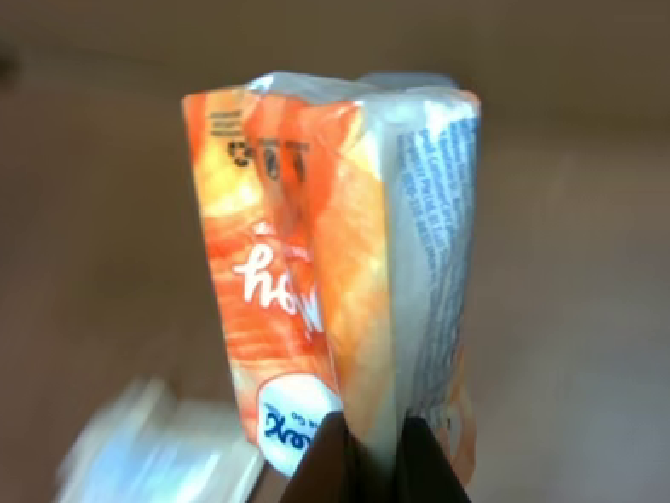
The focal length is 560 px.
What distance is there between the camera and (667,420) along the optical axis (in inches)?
13.43

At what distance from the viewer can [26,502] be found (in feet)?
1.522

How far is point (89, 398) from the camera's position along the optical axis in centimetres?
48.5

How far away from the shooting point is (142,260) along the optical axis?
20.80 inches

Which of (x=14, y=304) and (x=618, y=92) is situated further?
(x=14, y=304)

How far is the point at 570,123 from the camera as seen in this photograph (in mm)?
416

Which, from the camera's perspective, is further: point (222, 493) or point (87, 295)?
point (87, 295)

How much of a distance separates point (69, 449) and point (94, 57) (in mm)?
385

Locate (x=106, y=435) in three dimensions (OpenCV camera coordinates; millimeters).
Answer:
(-180, 147, 462)

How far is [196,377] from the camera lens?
0.462m

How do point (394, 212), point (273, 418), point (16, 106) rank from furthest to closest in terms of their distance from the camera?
1. point (16, 106)
2. point (273, 418)
3. point (394, 212)

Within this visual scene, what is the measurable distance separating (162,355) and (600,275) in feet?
1.172

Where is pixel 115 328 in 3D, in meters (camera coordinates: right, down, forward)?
(-0.191, 0.067, 0.507)

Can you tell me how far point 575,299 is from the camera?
0.390 meters

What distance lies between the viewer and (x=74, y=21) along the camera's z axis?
0.543 m

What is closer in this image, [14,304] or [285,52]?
[285,52]

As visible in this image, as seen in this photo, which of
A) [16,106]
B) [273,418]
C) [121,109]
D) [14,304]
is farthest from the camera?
[16,106]

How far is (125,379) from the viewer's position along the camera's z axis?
48.2 centimetres

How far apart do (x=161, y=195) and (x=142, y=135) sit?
0.279 feet

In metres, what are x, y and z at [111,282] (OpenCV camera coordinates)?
(-0.202, 0.028, 0.529)

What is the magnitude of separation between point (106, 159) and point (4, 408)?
25.3 centimetres

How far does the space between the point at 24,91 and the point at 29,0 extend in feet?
0.586

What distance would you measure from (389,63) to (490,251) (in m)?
0.167
